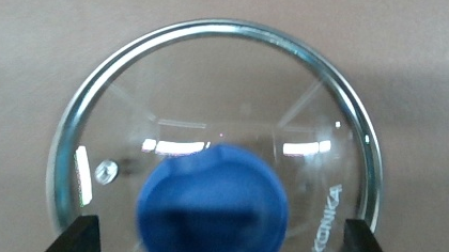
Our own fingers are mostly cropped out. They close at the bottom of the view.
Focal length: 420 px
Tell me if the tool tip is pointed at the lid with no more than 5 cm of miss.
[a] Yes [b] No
a
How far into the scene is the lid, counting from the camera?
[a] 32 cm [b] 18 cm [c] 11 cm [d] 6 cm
b
